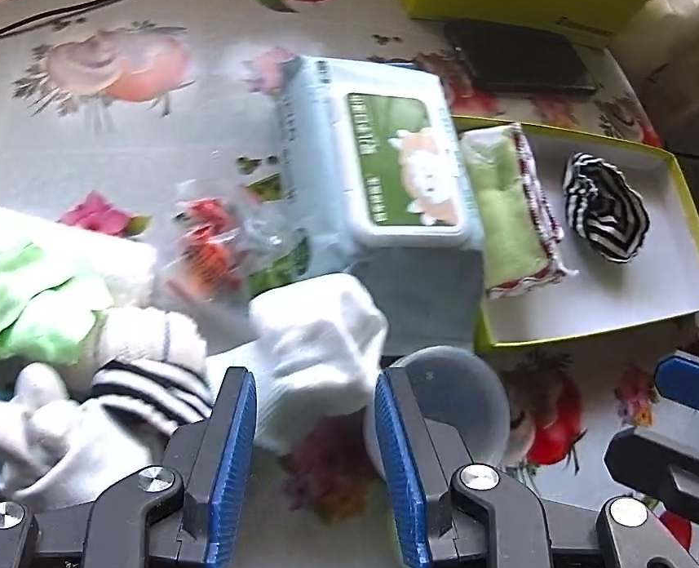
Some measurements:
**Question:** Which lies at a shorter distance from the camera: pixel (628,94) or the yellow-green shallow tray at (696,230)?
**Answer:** The yellow-green shallow tray at (696,230)

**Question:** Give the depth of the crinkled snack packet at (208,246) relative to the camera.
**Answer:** Approx. 9.4 in

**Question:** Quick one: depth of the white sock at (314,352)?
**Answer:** Approx. 8.0 in

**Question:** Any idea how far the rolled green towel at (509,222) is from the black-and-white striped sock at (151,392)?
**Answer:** Approx. 8.7 in

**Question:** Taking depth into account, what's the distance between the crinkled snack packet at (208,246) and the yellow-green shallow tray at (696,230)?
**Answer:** Approx. 16.6 in

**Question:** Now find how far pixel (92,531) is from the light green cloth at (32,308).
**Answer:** Approx. 5.8 in

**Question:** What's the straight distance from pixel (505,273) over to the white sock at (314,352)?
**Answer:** Approx. 5.5 in

